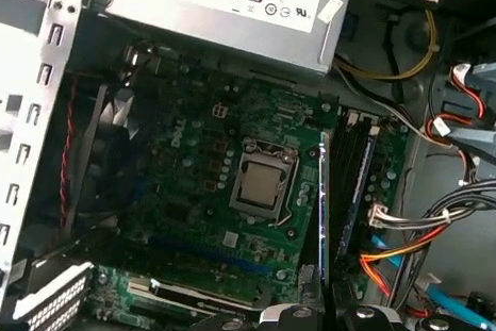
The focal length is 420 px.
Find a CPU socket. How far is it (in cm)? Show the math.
Pixel: (265, 175)
Opposite edges: (256, 215), (272, 143)
Size in the image = √((272 - 256)² + (215 - 143)²) = 74 px
Actual size ≈ 6.5 cm
Depth = focal length · actual size / size in the image = 420 · 6.5 / 74 = 36.9 cm
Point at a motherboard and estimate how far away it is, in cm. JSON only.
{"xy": [216, 236], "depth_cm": 38.1}
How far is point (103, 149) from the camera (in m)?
0.266
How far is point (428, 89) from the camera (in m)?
0.390
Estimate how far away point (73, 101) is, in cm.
23.5
